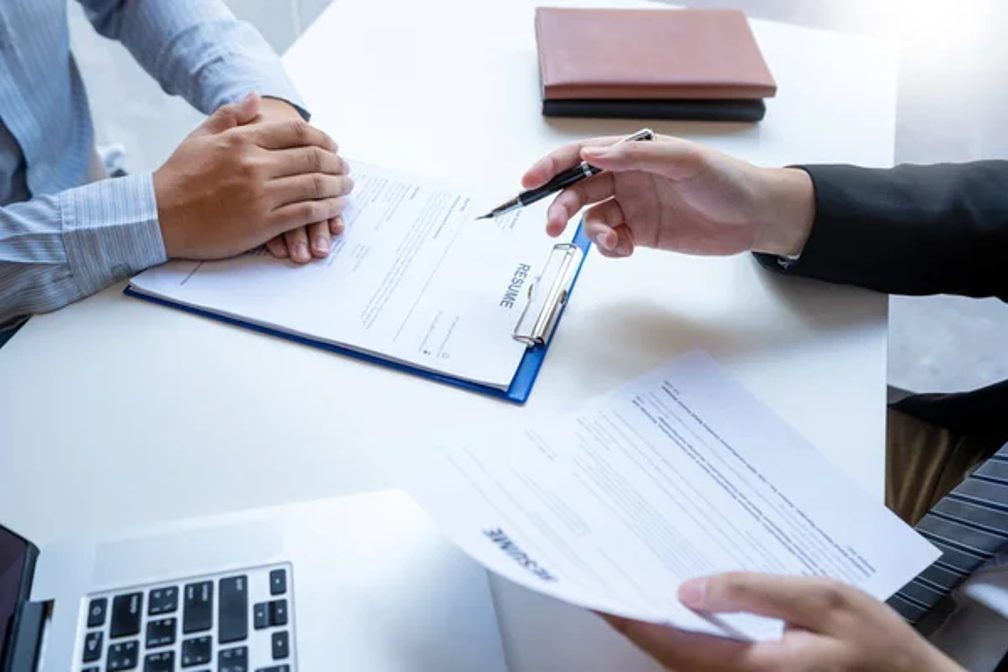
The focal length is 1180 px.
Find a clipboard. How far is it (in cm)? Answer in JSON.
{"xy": [526, 326], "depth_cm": 77.2}
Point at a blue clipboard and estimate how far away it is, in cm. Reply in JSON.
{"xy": [508, 395], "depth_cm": 74.0}
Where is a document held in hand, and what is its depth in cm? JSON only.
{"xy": [664, 503], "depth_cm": 67.5}
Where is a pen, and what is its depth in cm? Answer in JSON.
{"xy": [560, 182], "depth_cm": 81.6}
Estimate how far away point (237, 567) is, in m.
0.656
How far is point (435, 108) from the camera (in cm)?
95.5
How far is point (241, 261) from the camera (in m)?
0.816
